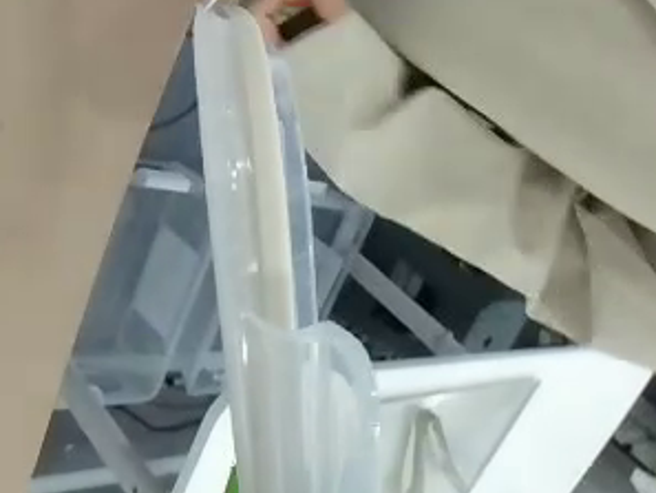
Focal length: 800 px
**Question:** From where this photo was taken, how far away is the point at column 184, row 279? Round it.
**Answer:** Approximately 63 in.

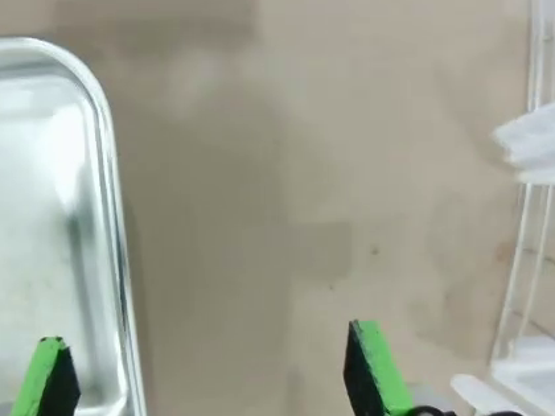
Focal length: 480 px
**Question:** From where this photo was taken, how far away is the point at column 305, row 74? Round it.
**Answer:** Approximately 7 in.

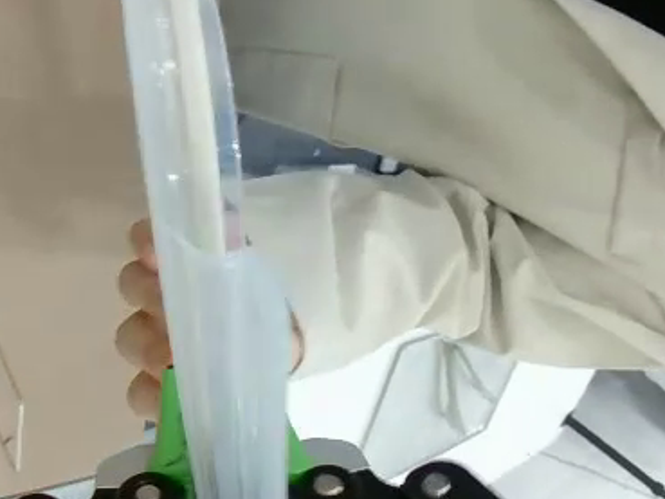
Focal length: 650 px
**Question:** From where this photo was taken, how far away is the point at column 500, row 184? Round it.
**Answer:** Approximately 17 in.

